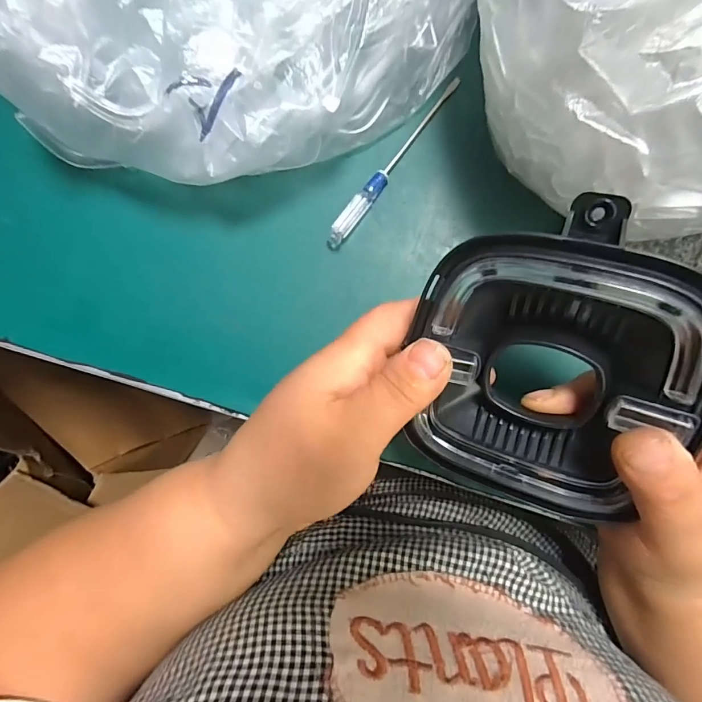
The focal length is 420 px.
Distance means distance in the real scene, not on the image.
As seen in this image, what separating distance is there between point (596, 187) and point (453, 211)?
0.307 ft

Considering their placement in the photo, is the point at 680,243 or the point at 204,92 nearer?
the point at 204,92

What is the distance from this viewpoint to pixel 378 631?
0.188m

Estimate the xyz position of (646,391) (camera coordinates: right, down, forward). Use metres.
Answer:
(0.117, 0.016, 0.165)

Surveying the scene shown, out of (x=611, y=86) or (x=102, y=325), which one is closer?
(x=611, y=86)

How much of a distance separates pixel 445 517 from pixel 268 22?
12.01 inches

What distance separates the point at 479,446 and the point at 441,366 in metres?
0.059

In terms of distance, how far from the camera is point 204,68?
0.642 feet

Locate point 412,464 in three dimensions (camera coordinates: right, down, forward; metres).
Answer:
(0.039, 0.071, 0.263)

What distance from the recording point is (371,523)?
0.279 m

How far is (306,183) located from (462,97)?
0.111 m

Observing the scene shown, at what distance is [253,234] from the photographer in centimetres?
28.5

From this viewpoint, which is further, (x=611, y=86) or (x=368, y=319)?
(x=368, y=319)

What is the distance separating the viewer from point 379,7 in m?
0.205

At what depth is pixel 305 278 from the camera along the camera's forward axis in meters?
0.295

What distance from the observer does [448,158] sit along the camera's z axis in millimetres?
265

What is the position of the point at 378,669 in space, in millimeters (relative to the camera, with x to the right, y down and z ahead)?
(11, 132, 172)

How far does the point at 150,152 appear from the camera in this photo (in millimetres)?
255

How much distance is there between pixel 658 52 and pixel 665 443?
13.8 cm

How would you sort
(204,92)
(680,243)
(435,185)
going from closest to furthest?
(204,92)
(680,243)
(435,185)

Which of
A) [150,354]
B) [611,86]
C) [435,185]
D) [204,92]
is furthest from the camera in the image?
[150,354]

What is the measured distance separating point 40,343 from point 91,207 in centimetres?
10.4

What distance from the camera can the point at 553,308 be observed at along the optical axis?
18.5 cm
